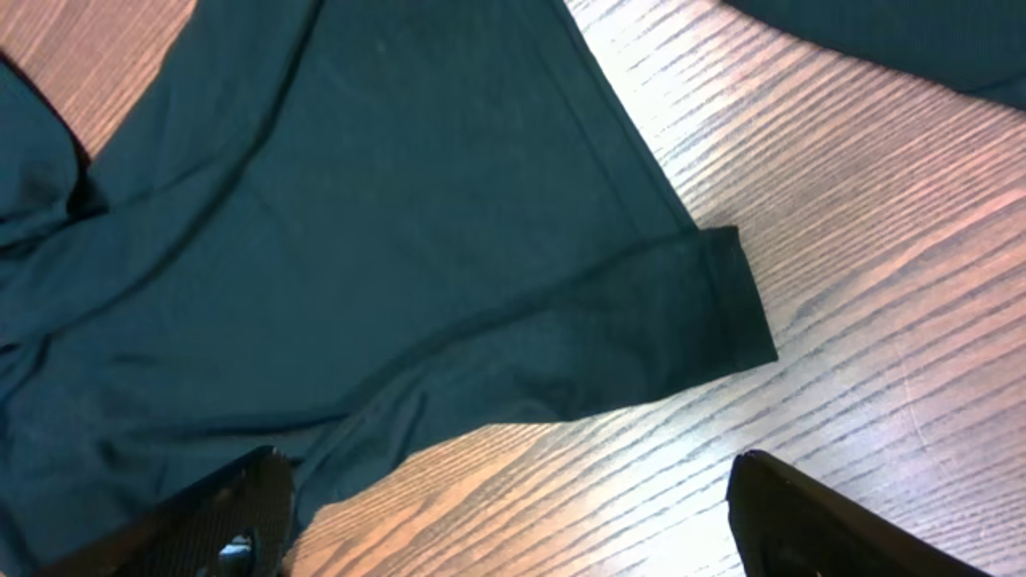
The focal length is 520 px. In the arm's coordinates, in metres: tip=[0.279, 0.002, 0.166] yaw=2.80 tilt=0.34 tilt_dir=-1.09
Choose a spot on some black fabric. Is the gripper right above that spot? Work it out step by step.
Black fabric: at (953, 40)
Spot straight below the gripper: (598, 289)
Error right in the picture ≈ 0.132 m
Error up in the picture ≈ 0.107 m
Picture right, in the arm's axes = (cos(yaw), sin(yaw)) = (cos(2.80), sin(2.80)) = (-0.942, 0.335)
Picture up, in the arm's axes = (-sin(yaw), cos(yaw)) = (-0.335, -0.942)
Move = error right × picture right + error up × picture up = 0.132 × (-0.942, 0.335) + 0.107 × (-0.335, -0.942) = (-0.160, -0.057) m
New position = tip + move = (0.279, 0.002) + (-0.160, -0.057) = (0.119, -0.055) m
Distance to move = √((-0.160)² + (-0.057)²) = 0.170 m
Lined up (within 0.02 m)? 0.170 ≥ 0.02, so no
